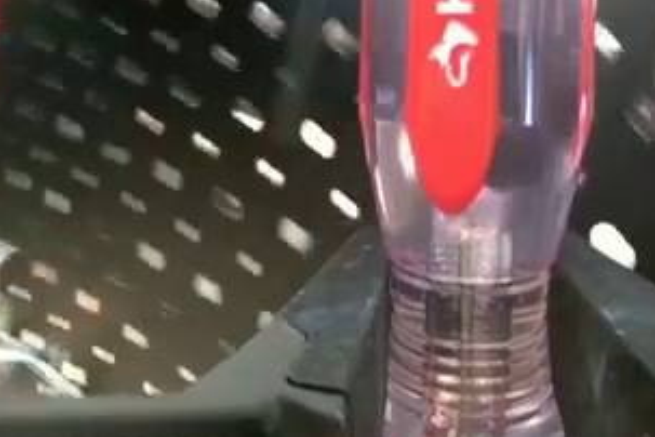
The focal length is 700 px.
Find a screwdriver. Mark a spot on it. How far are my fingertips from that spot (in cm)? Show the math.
Where the fingertips would meet: pixel (461, 252), depth ≈ 10.9 cm
Screwdriver: pixel (474, 89), depth ≈ 8.0 cm
Forward = object depth - fingertip depth = 8.0 - 10.9 = -2.9 cm
Right of the fingertips ≈ -0.1 cm
Down from the fingertips ≈ -2.4 cm
Straight-line distance = sqrt(forward^2 + right^2 + down^2) = sqrt((-2.9)^2 + (-0.1)^2 + (-2.4)^2) = 3.8 cm
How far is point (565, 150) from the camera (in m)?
0.08
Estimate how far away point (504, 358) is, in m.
0.09
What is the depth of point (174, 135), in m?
0.20
